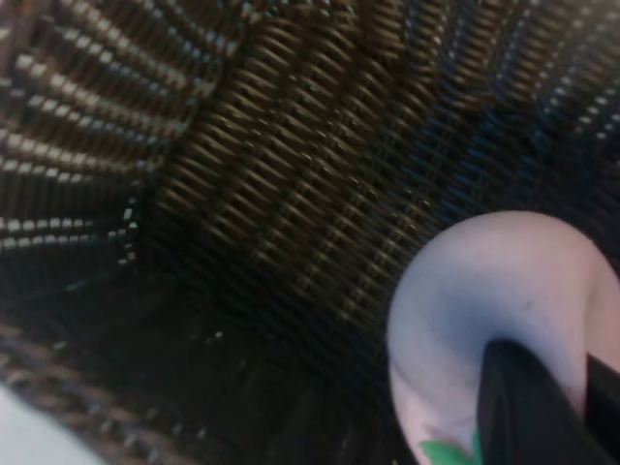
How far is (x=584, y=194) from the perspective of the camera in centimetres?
24.3

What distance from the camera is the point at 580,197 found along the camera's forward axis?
24.3cm

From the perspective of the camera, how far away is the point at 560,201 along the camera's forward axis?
0.244 metres

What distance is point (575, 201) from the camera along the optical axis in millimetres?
243

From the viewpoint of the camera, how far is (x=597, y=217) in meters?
0.240

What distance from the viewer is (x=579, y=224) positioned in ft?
0.790
